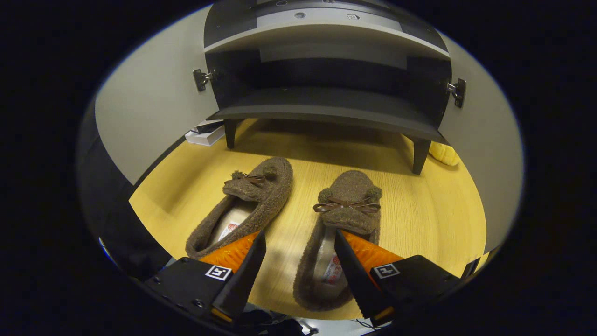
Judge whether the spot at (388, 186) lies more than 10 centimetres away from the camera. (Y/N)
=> Y
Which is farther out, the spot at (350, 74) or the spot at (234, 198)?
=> spot at (350, 74)
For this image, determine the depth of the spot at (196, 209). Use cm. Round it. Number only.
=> 23
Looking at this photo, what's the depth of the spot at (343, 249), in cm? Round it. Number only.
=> 11
